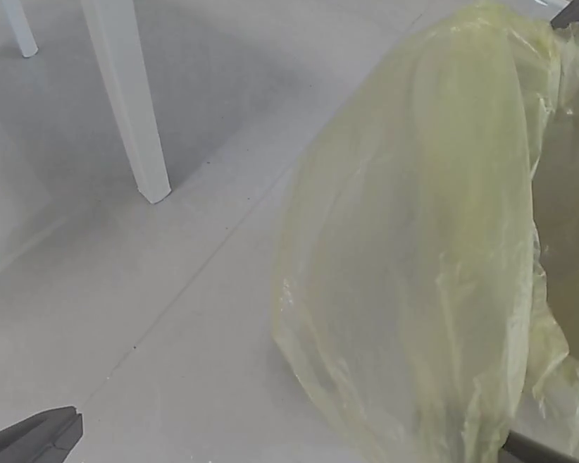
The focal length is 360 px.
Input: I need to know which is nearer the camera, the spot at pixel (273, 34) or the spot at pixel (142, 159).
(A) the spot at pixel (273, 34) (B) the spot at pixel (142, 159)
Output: (B) the spot at pixel (142, 159)
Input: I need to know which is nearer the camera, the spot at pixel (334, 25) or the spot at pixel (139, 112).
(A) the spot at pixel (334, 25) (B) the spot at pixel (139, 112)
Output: (B) the spot at pixel (139, 112)
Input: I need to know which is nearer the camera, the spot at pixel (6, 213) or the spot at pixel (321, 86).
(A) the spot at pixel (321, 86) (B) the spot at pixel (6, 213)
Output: (B) the spot at pixel (6, 213)
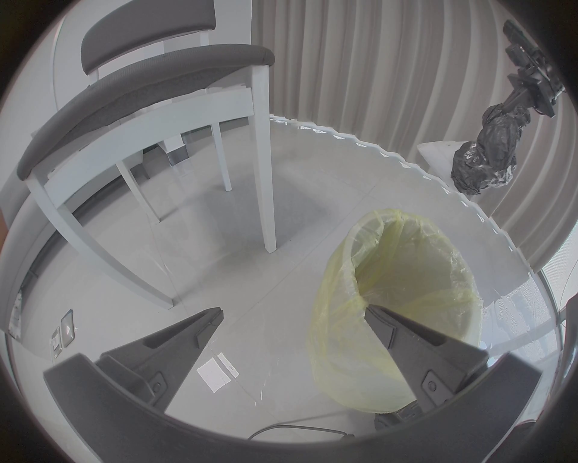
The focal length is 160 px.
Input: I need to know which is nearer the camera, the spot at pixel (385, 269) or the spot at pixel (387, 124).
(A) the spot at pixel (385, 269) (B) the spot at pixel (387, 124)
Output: (A) the spot at pixel (385, 269)
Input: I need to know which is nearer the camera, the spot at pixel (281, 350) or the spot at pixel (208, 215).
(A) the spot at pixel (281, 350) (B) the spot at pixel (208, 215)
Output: (A) the spot at pixel (281, 350)
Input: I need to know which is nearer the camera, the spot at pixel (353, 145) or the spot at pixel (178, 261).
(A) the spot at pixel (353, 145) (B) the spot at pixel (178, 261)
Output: (B) the spot at pixel (178, 261)
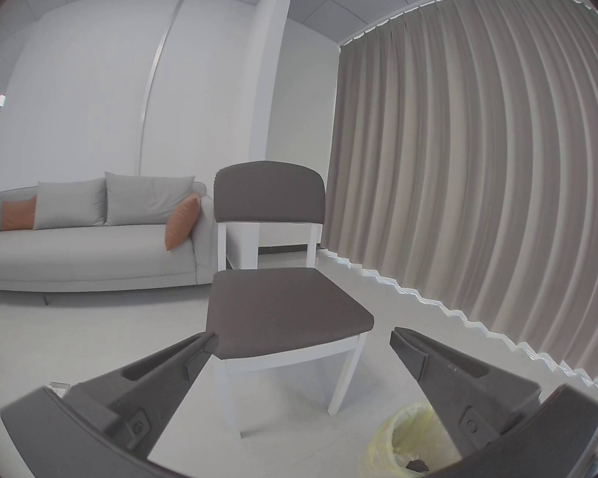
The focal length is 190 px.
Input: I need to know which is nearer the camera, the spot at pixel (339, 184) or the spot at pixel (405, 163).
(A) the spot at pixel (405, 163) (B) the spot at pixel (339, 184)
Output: (A) the spot at pixel (405, 163)
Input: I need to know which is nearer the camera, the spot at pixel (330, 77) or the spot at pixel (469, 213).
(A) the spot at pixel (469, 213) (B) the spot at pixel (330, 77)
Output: (A) the spot at pixel (469, 213)
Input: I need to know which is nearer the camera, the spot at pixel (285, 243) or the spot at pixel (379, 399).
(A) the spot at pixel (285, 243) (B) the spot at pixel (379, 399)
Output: (B) the spot at pixel (379, 399)
